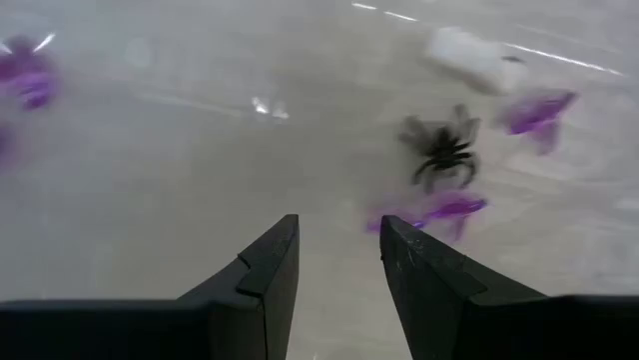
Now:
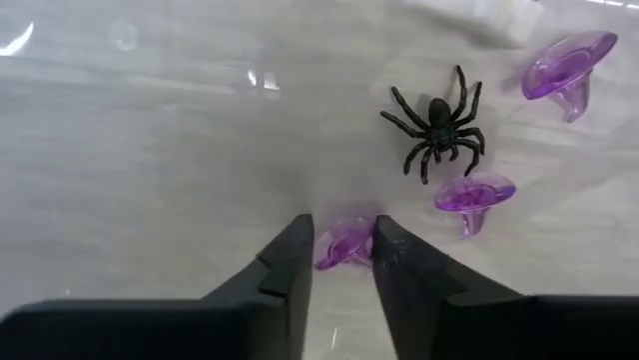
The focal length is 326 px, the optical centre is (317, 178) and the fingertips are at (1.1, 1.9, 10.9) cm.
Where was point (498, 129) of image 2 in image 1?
[486, 156]
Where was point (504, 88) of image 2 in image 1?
[494, 124]
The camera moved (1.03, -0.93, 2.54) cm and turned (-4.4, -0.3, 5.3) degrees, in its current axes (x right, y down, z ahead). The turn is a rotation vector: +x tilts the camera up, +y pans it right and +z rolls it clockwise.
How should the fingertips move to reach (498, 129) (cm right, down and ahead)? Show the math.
In image 1: (486, 156)
Lens distortion: small
Without the rotation = (486, 156) rotated by (4.4, 0.3, -5.3) degrees = (486, 115)
Parallax in y = 115 − 129 = -14 px
Pixels from centre = 115 − 178 = -63 px
Depth = (focal length × move down − pixels from centre × move ahead) ÷ parallax = (326 × (-0.93) − (-63) × 2.54) ÷ (-14) = (-303.18 − (-160.02)) ÷ (-14) = -143.16 ÷ (-14) = 10.2 cm
Right of the camera = (x − centre x) × depth ÷ focal length = (498 − 317) × 10.2 ÷ 326 = 5.7 cm
Down from the camera = (y − centre y) × depth ÷ focal length = (129 − 178) × 10.2 ÷ 326 = -1.5 cm
From the fingertips = (right, down, depth) − fingertips = (5.7, -1.5, 10.2) − (1.1, 1.9, 10.9) = (4.6, -3.4, -0.7) cm
Between the fingers? no
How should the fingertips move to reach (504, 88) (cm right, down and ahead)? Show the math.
In image 1: (494, 124)
Lens distortion: small
Without the rotation = (494, 124) rotated by (4.4, 0.3, -5.3) degrees = (492, 81)
Parallax in x = 492 − 504 = -12 px
Pixels from centre = 492 − 317 = 175 px
Depth = (focal length × move right − pixels from centre × move ahead) ÷ parallax = (326 × 1.03 − 175 × 2.54) ÷ (-12) = (335.78 − 444.5) ÷ (-12) = -108.72 ÷ (-12) = 9.1 cm
Right of the camera = (x − centre x) × depth ÷ focal length = (504 − 317) × 9.1 ÷ 326 = 5.2 cm
Down from the camera = (y − centre y) × depth ÷ focal length = (88 − 178) × 9.1 ÷ 326 = -2.5 cm
From the fingertips = (right, down, depth) − fingertips = (5.2, -2.5, 9.1) − (1.1, 1.9, 10.9) = (4.1, -4.4, -1.8) cm
Between the fingers? no
